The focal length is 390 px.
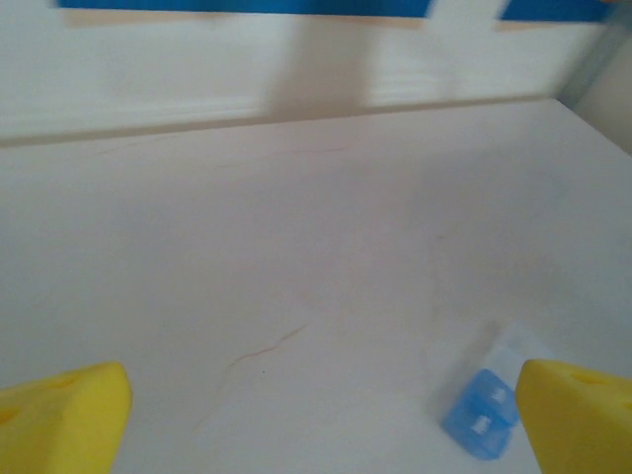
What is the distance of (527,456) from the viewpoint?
0.288 m

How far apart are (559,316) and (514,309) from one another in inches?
1.90

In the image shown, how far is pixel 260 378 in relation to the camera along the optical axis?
0.290 m

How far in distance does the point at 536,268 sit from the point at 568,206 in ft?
0.477

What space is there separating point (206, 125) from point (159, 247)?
0.199 metres

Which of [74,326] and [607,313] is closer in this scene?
[74,326]

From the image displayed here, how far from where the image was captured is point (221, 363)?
292 mm

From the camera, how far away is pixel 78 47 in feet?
1.196

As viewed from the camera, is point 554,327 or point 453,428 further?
point 554,327

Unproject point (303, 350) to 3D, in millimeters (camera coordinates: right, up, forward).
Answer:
(-10, -91, 311)

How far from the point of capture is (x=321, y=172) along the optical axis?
0.457 metres

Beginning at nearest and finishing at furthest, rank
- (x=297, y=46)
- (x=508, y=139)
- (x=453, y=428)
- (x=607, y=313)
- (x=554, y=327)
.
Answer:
(x=453, y=428) → (x=554, y=327) → (x=607, y=313) → (x=297, y=46) → (x=508, y=139)

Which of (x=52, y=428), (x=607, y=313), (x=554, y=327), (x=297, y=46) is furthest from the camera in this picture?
(x=297, y=46)

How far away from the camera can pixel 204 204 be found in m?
0.390

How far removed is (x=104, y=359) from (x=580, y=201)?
1.906 feet

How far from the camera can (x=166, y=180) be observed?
402 mm

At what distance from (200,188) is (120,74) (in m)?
0.143

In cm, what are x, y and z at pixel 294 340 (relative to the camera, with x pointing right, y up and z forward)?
(-1.8, -8.4, 31.5)

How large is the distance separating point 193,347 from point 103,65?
29.5 cm

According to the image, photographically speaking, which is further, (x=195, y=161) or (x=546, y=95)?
(x=546, y=95)

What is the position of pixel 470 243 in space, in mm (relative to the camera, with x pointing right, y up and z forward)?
(169, -8, 427)

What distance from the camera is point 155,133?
460 millimetres

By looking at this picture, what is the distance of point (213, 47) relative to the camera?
16.39 inches
